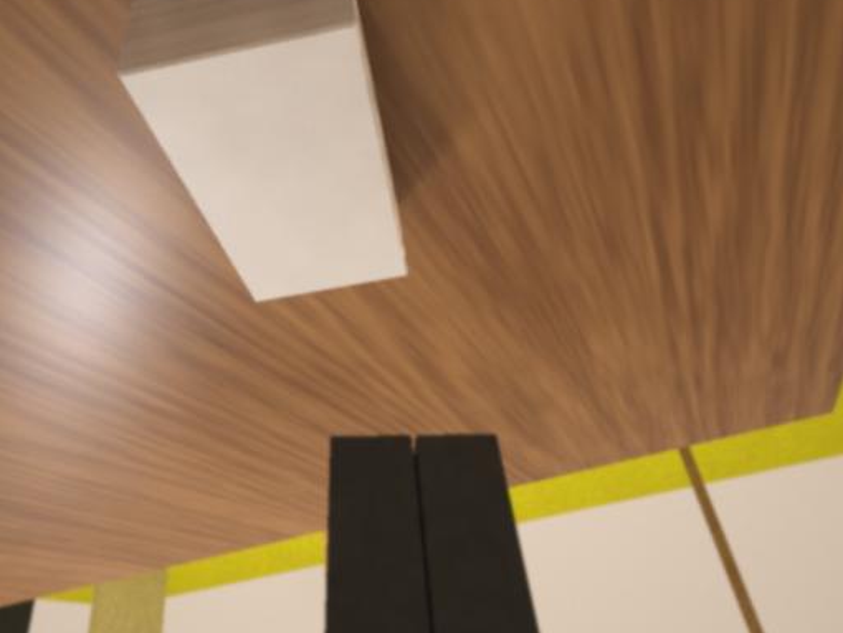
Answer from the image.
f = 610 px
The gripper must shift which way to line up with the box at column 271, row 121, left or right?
Left
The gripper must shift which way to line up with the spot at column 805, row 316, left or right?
Right
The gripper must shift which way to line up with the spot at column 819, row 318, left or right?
Right
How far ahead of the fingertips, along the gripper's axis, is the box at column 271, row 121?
8.5 cm
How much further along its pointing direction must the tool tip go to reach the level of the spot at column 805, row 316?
18.5 cm
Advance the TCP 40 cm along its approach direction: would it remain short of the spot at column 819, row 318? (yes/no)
No
